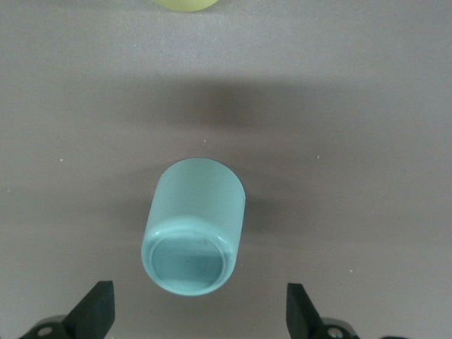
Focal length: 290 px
Input: I want to touch the mint green plastic cup at pixel (194,224). How should I move, in my own frame? Use a full sentence.
Output: The displacement from the fingertips to the mint green plastic cup at pixel (194,224) in the end-effector frame is 0.005 metres left, 0.036 metres up and 0.008 metres forward.
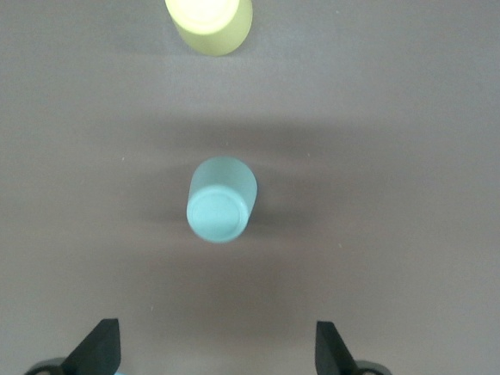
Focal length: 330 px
Input: I want to touch the yellow cup at pixel (215,26). How should I move, in my own frame? Use a full sentence.
Output: The displacement from the fingertips to the yellow cup at pixel (215,26) in the end-effector frame is 0.009 metres left, 0.185 metres up and 0.107 metres forward.
